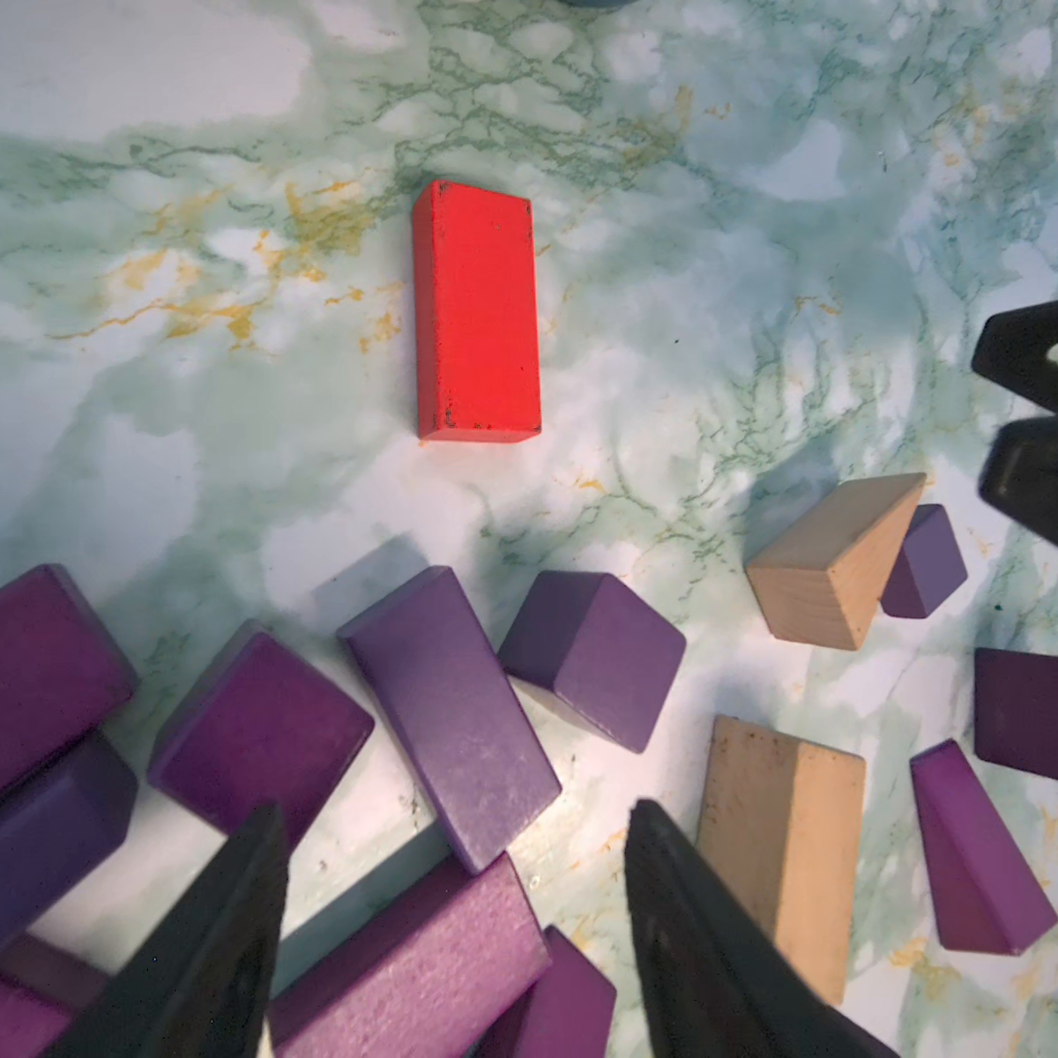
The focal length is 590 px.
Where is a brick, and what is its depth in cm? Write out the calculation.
Position in the image: (590, 644)
Opposite edges: (564, 714), (629, 589)
Apparent size = √((629 − 564)² + (714 − 589)²) = 141 px
True size ≈ 3.2 cm
Depth = focal length × true size / apparent size = 590 × 3.2 / 141 = 13.4 cm
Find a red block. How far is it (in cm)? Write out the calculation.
Position in the image: (473, 229)
Opposite edges: (473, 188), (479, 440)
Apparent size = √((479 − 473)² + (440 − 188)²) = 252 px
True size ≈ 6.2 cm
Depth = focal length × true size / apparent size = 590 × 6.2 / 252 = 14.5 cm
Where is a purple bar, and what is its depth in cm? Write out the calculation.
Position in the image: (420, 648)
Opposite edges: (390, 593), (518, 834)
Apparent size = √((518 − 390)² + (834 − 593)²) = 273 px
True size ≈ 6.3 cm
Depth = focal length × true size / apparent size = 590 × 6.3 / 273 = 13.6 cm
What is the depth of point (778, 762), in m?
0.165
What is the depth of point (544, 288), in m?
0.178
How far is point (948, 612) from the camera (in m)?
0.241
